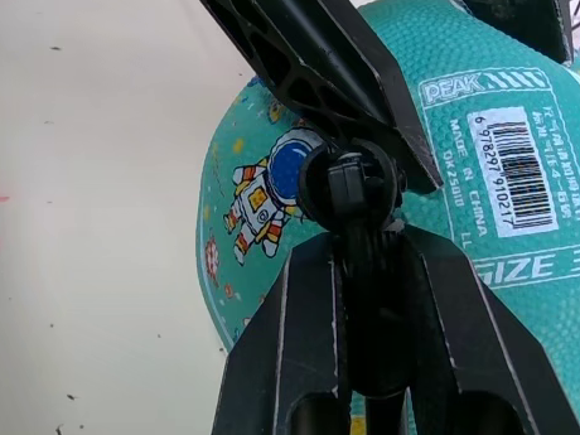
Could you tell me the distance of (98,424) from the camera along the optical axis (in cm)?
18.9

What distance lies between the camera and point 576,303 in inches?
4.10

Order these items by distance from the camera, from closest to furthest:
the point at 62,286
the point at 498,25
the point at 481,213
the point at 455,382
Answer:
the point at 455,382 < the point at 481,213 < the point at 498,25 < the point at 62,286

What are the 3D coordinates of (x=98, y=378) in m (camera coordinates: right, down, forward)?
(-0.076, 0.064, 0.198)

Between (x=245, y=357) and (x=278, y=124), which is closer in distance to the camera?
(x=245, y=357)

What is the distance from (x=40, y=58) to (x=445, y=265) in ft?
0.943

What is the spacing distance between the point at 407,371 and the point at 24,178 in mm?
217

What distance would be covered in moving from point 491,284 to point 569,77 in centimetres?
6.1

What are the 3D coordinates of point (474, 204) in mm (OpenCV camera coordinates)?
(40, -3, 106)

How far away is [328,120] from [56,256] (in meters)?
0.159

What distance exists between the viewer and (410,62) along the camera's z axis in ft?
0.407

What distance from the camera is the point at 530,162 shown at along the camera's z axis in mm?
108

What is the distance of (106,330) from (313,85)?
15.1 centimetres

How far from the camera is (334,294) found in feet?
0.244

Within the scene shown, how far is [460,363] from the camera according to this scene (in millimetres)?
61

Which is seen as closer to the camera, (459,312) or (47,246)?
(459,312)

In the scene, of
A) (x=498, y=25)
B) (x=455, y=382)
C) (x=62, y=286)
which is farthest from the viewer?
(x=62, y=286)

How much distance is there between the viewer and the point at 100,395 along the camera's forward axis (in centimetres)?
19.5

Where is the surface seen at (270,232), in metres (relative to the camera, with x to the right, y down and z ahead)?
(-0.005, 0.004, 0.123)

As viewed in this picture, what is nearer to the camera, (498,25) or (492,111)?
(492,111)

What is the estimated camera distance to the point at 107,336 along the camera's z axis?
0.685ft

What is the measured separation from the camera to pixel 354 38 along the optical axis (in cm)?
10.5

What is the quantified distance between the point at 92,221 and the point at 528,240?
198mm
